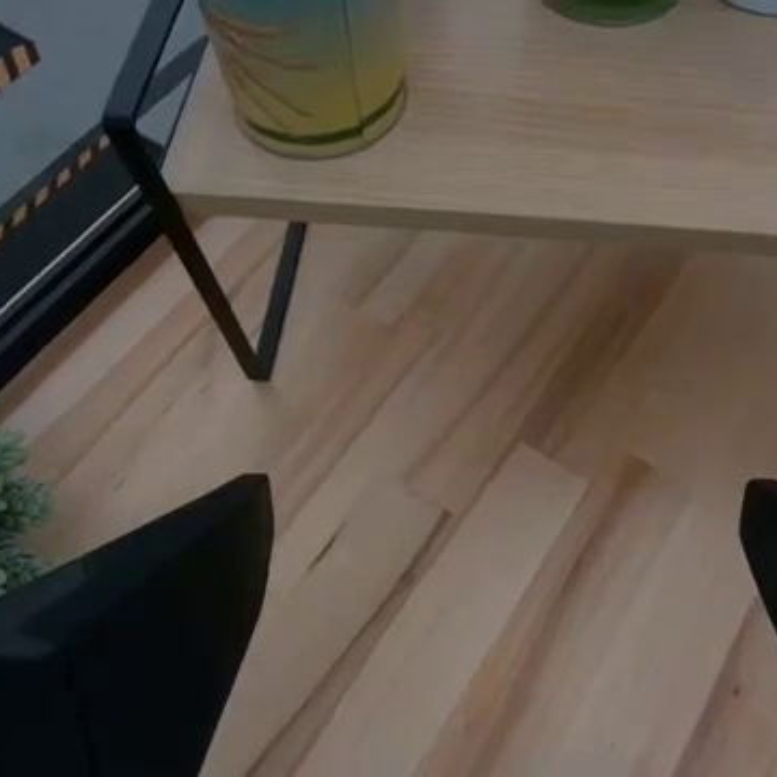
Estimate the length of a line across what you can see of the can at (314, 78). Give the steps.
Actual size ≈ 6.2 cm
Edge pixels: (225, 78), (404, 78)
Size in pixels = 404 - 225 = 179 px
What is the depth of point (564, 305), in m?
0.401
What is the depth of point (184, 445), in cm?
36.5
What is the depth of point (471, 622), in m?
0.325
